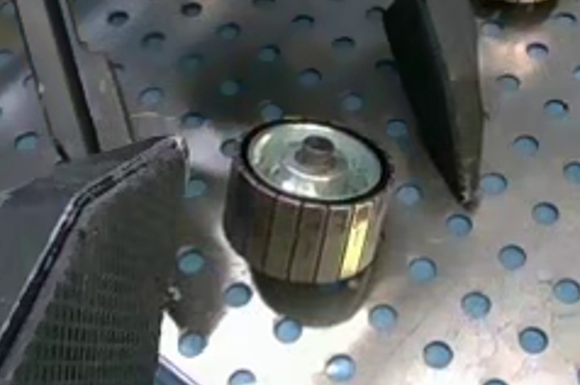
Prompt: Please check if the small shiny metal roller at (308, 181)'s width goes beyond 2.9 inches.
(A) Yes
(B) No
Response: B

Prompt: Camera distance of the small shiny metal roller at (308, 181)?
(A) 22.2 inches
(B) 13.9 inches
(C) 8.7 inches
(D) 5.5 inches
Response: C

